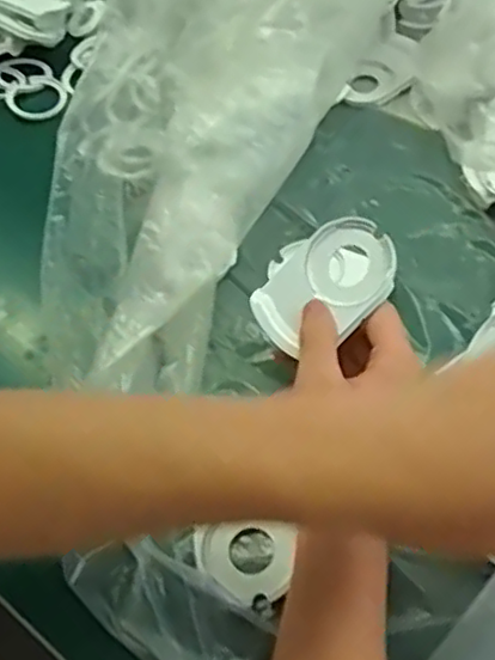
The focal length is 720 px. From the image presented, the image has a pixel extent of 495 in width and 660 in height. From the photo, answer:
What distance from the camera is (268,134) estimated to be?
48.6 cm

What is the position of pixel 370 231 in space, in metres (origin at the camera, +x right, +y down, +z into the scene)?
(0.069, -0.056, 0.403)

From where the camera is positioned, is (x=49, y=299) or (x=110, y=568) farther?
(x=49, y=299)

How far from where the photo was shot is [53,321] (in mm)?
472

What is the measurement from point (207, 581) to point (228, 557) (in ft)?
0.084

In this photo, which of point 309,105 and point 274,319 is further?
point 309,105

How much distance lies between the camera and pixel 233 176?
1.607 ft

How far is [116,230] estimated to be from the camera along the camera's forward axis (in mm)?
511

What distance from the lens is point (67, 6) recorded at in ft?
2.186

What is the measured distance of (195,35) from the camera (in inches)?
21.67

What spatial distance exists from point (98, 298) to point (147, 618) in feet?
0.685

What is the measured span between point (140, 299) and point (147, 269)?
0.83 inches

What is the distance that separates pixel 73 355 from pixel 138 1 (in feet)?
0.942

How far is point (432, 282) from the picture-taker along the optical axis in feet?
1.591

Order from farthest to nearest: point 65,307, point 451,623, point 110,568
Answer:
point 65,307 → point 110,568 → point 451,623

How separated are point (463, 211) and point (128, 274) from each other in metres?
0.245

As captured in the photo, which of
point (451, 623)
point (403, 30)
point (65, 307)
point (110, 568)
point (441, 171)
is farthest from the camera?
point (403, 30)

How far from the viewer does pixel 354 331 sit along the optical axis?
0.394 metres

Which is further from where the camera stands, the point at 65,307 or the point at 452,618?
the point at 65,307

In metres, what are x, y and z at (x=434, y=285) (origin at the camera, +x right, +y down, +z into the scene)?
(0.126, -0.031, 0.484)

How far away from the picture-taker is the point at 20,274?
1.637ft

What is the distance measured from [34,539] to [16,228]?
27.5cm

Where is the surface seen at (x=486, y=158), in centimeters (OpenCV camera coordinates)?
(17.0, -12.2, 50.1)
